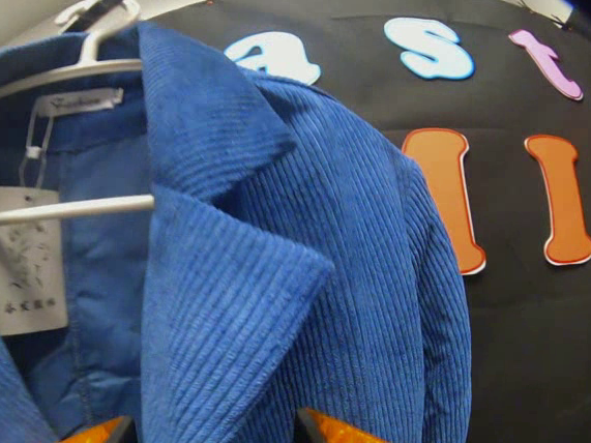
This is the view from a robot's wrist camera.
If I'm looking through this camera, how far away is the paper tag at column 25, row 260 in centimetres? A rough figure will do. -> 14 cm
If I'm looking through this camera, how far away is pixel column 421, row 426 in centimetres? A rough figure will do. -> 15 cm
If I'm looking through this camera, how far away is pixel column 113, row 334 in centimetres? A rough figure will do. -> 16 cm
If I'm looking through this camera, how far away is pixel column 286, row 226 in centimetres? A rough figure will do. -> 15 cm
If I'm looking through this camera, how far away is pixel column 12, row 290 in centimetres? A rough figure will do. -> 13 cm
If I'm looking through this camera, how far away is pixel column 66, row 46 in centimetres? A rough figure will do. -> 15 cm
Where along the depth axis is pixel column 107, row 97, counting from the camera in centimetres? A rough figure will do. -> 17 cm
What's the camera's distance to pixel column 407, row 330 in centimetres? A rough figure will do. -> 15 cm
